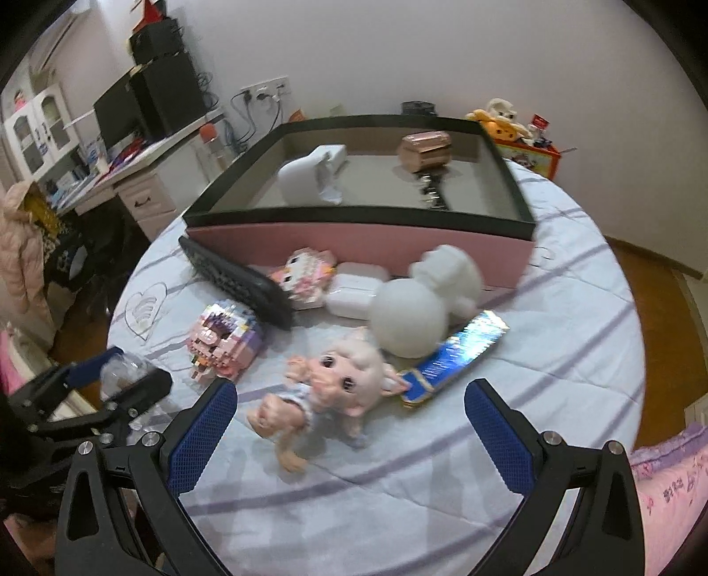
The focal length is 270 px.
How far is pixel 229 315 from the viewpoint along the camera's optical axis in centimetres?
17.4

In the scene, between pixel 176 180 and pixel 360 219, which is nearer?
pixel 360 219

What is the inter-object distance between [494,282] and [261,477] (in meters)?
0.201

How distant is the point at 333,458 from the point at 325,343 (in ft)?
0.241

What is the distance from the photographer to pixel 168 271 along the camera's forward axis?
0.242 meters

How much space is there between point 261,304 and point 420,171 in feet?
0.762

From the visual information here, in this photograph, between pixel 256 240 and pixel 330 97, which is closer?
pixel 256 240

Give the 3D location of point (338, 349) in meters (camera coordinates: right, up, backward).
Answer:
(-0.005, -0.024, -0.139)

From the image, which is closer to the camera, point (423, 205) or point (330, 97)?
point (423, 205)

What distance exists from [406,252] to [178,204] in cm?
105.6

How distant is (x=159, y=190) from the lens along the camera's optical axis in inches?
30.69

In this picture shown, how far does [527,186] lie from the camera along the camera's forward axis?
0.257 meters

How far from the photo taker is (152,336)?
196mm

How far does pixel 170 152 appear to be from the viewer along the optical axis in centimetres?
76.7

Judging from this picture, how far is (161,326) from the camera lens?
0.201 metres

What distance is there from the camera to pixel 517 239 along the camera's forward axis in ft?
0.483

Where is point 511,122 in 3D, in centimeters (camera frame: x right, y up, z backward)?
(54.0, 60.0, -63.9)

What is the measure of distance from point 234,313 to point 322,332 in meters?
0.062

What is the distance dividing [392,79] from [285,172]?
38.55 inches

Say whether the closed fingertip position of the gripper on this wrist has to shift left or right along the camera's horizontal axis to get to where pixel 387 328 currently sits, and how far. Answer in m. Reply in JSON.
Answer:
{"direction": "right", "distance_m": 0.019}

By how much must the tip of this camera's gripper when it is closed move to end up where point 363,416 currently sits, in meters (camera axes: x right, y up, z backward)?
(0.007, -0.026, -0.014)

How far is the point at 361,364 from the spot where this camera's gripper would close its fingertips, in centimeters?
0.9

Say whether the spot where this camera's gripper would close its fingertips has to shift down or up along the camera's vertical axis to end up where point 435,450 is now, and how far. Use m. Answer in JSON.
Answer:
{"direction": "down", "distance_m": 0.041}

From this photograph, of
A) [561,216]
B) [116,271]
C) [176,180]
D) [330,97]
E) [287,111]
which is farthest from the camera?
[116,271]

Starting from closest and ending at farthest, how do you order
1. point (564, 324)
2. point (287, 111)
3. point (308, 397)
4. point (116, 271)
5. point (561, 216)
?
point (308, 397) → point (564, 324) → point (561, 216) → point (287, 111) → point (116, 271)

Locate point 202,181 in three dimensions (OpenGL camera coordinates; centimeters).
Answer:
(-63.6, 53.2, -98.2)

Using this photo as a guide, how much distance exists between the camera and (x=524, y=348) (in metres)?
0.151
